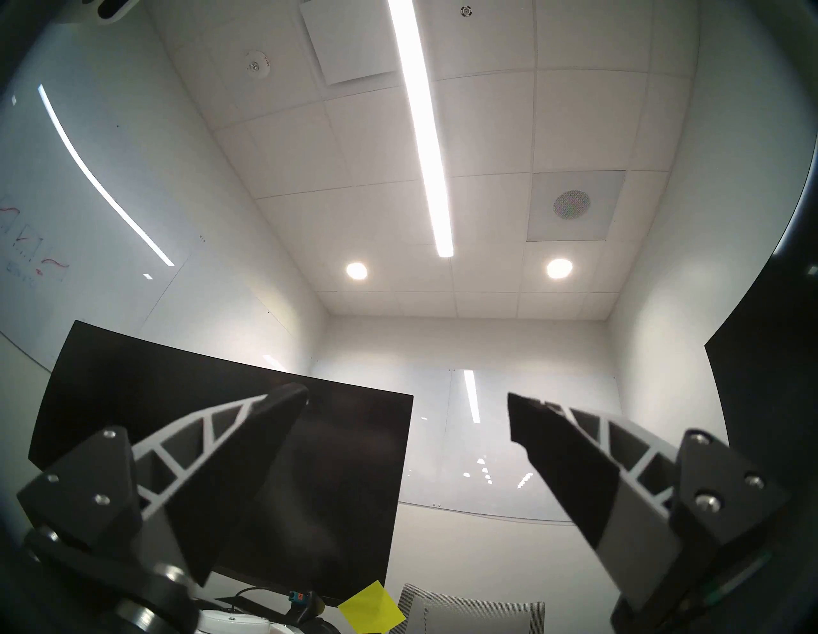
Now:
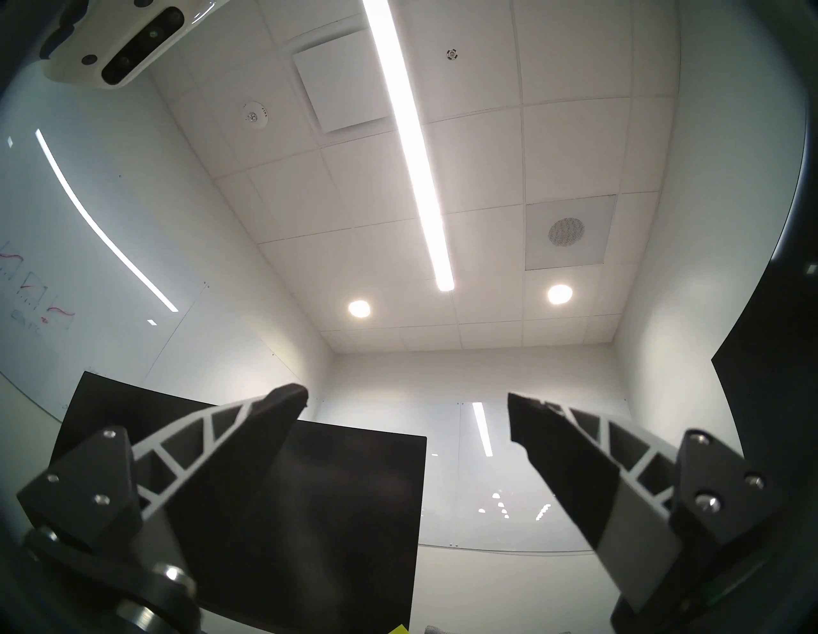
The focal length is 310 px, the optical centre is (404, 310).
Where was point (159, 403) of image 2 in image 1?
[153, 353]
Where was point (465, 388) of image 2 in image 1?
[457, 355]
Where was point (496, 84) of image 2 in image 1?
[510, 45]
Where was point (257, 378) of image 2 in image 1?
[252, 333]
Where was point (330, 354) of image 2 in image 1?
[326, 315]
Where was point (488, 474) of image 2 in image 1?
[474, 439]
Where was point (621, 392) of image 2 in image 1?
[611, 370]
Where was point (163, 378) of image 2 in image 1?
[157, 331]
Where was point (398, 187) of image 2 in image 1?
[403, 146]
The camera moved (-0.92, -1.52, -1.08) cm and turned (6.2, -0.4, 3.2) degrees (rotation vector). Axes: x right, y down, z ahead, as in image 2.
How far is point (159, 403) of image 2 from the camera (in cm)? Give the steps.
Same point in image 1: (153, 353)
Lens distortion: too large to triangulate
Depth ~ 56.7 cm
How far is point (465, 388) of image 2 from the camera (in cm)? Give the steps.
Same point in image 1: (457, 355)
Lens distortion: small
Without the rotation = (457, 355) rotated by (-6.2, 0.4, -3.2) degrees = (464, 387)
Shift in x = 464 - 465 = -1 px, too small to triangulate
Depth ~ 308.6 cm
